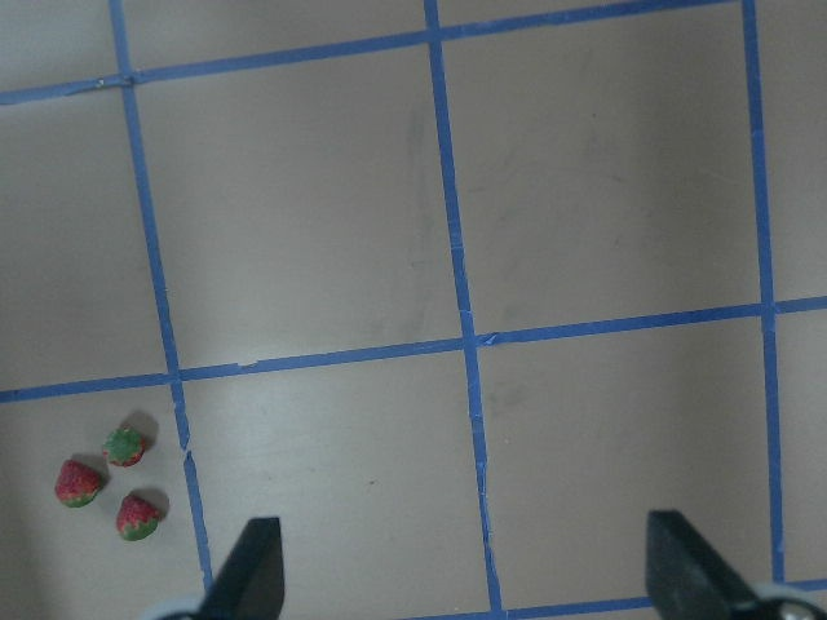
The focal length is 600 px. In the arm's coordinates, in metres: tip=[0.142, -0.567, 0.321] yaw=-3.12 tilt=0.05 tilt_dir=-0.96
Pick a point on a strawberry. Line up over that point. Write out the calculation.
Strawberry: pixel (79, 483)
Going straight down, the gripper lands at: (447, 358)
Error right in the image: about -0.303 m
Error up in the image: about -0.095 m
Image right, in the arm's axes = (cos(yaw), sin(yaw)) = (cos(-3.12), sin(-3.12)) = (-1.000, -0.022)
Image up, in the arm's axes = (-sin(yaw), cos(yaw)) = (0.022, -1.000)
Move = error right * image right + error up * image up = -0.303 * (-1.000, -0.022) + (-0.095) * (0.022, -1.000) = (0.301, 0.102) m
New position = tip + move = (0.142, -0.567) + (0.301, 0.102) = (0.443, -0.465) m
Distance to move = sqrt(0.301^2 + 0.102^2) = 0.318 m
Lined up already (within 0.02 m)? 0.318 >= 0.02, so no
